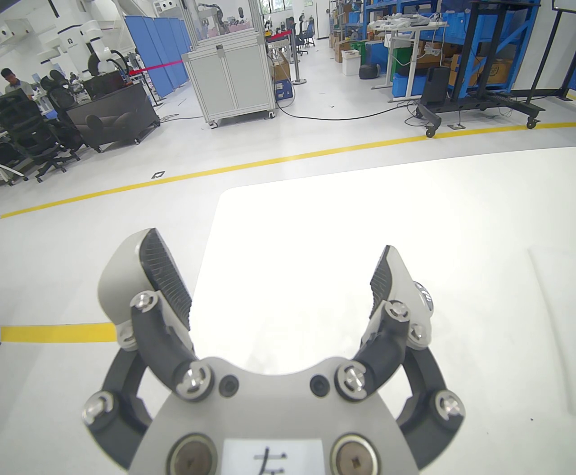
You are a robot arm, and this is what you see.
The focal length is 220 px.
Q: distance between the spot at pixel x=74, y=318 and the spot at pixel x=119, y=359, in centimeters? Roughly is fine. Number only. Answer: 155
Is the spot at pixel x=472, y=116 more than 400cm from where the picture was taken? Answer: no
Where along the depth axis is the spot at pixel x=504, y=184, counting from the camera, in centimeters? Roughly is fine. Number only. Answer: 35
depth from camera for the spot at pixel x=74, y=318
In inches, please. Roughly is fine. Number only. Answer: 44
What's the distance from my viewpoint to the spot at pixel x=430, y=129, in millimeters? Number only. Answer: 1804
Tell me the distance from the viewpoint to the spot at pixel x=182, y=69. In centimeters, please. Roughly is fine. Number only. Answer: 581
